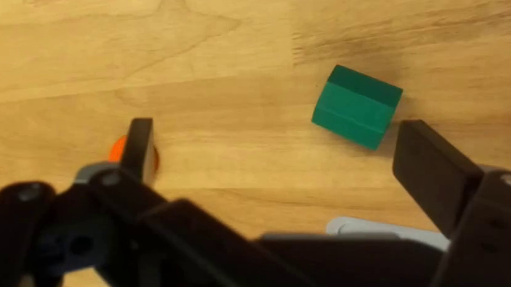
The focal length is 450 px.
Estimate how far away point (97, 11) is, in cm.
36.1
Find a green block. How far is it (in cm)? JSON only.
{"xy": [356, 107], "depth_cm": 24.4}
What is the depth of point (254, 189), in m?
0.303
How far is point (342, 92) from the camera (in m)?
0.247
